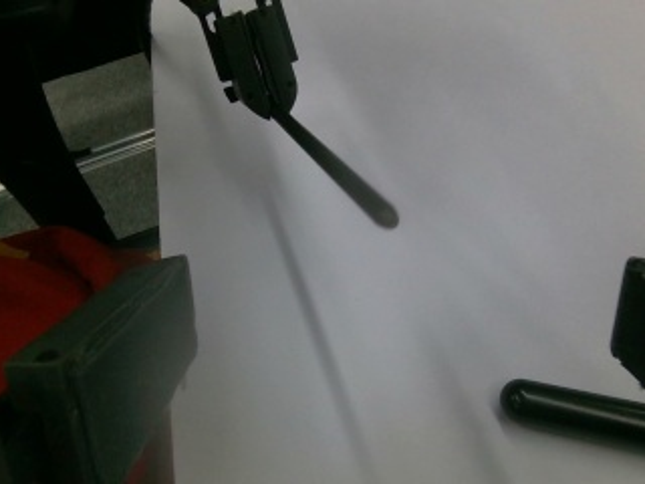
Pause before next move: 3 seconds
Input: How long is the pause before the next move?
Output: 3 seconds
Input: Which one's further back, pixel (x=333, y=357) or the thicker black stick at (x=581, y=410)?
Output: pixel (x=333, y=357)
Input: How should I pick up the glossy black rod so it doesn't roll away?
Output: Grip it firmly across its sides
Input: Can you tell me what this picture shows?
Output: A robot gripper at the top holds a thin dark stick over a white surface, with a thicker black rod at the lower right and another gripper's dark fingers at the sides.
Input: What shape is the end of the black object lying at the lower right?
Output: Rounded, like a dome
Input: Camera distance of pixel (x=551, y=67)?
Output: 263 mm
Input: Compute the depth of pixel (x=240, y=194) in camera coordinates.
Output: 257 mm
Input: distance camera pixel (x=71, y=132)
Output: 1498 mm
